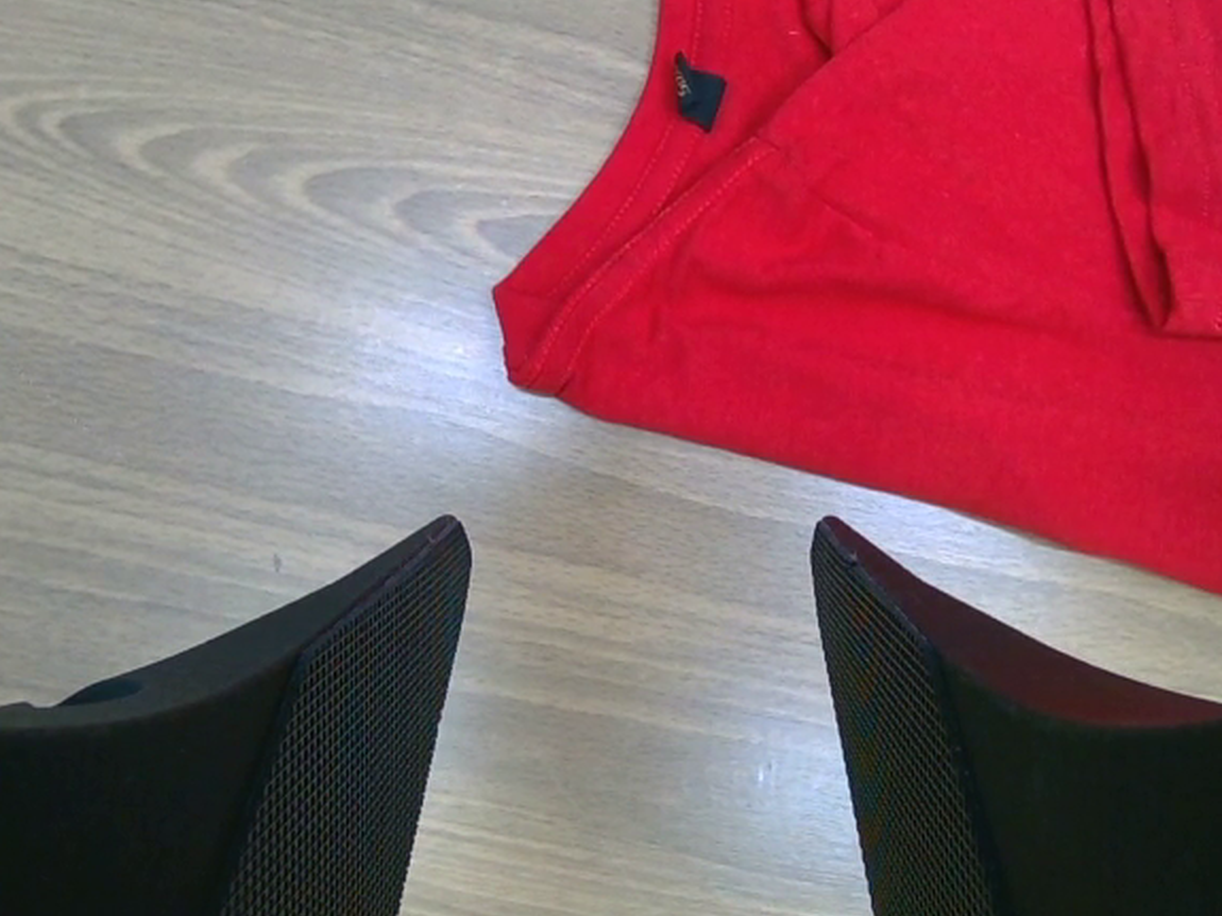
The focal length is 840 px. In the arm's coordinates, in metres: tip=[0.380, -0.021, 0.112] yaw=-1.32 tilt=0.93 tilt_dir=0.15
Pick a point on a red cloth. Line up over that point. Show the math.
Red cloth: pixel (993, 253)
Going straight down, the gripper lands at: (606, 512)
Gap right in the picture ≈ 0.116 m
Gap up in the picture ≈ 0.078 m
Picture right, in the arm's axes = (cos(yaw), sin(yaw)) = (cos(-1.32), sin(-1.32)) = (0.248, -0.969)
Picture up, in the arm's axes = (-sin(yaw), cos(yaw)) = (0.969, 0.248)
Move = gap right × picture right + gap up × picture up = 0.116 × (0.248, -0.969) + 0.078 × (0.969, 0.248) = (0.104, -0.093) m
Goal = tip + move = (0.380, -0.021) + (0.104, -0.093) = (0.484, -0.114) m
Distance to move = √(0.104² + (-0.093)²) = 0.140 m
Lined up to begin with (within 0.02 m)? 0.140 ≥ 0.02, so no
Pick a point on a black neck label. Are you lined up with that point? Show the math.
Black neck label: pixel (700, 92)
Going straight down, the gripper lands at: (606, 512)
Gap right in the picture ≈ 0.026 m
Gap up in the picture ≈ 0.123 m
Picture right, in the arm's axes = (cos(yaw), sin(yaw)) = (cos(-1.32), sin(-1.32)) = (0.248, -0.969)
Picture up, in the arm's axes = (-sin(yaw), cos(yaw)) = (0.969, 0.248)
Move = gap right × picture right + gap up × picture up = 0.026 × (0.248, -0.969) + 0.123 × (0.969, 0.248) = (0.126, 0.005) m
Goal = tip + move = (0.380, -0.021) + (0.126, 0.005) = (0.506, -0.016) m
Distance to move = √(0.126² + 0.005²) = 0.126 m
Lined up (within 0.02 m)? 0.126 ≥ 0.02, so no
